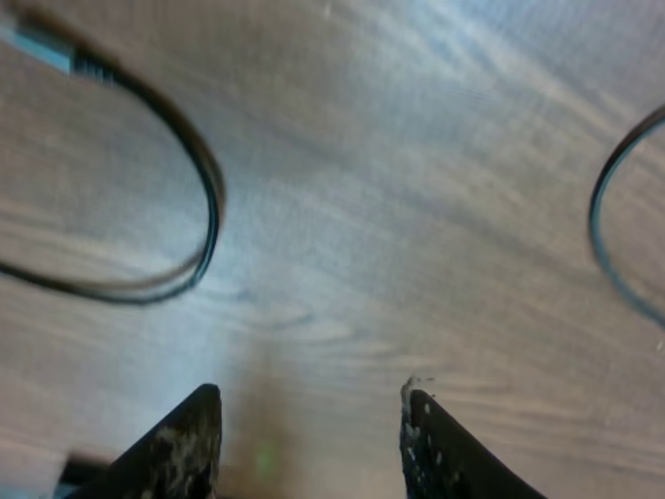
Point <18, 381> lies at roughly 27.5 cm from the camera.
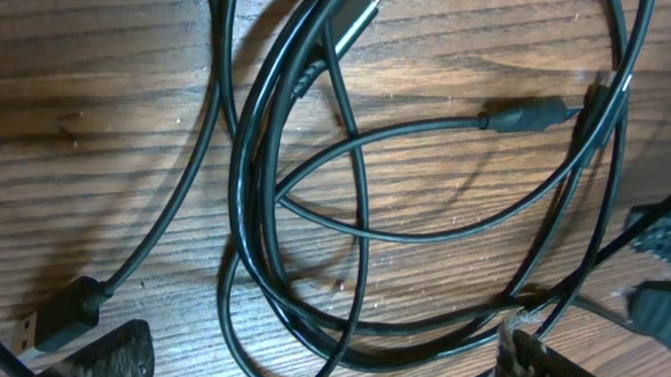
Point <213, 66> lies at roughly 12.9 cm from the camera.
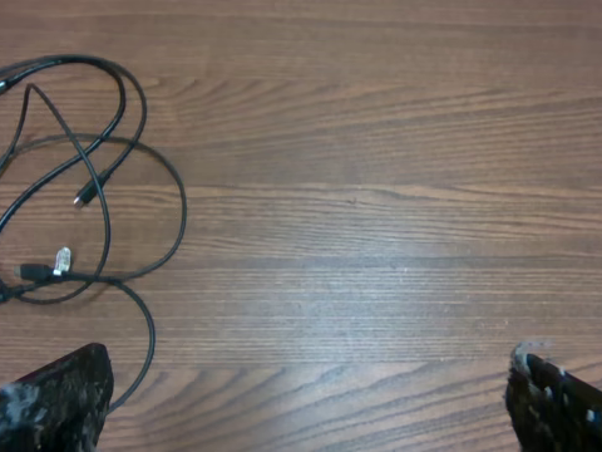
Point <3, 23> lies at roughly 43.4 cm from the camera.
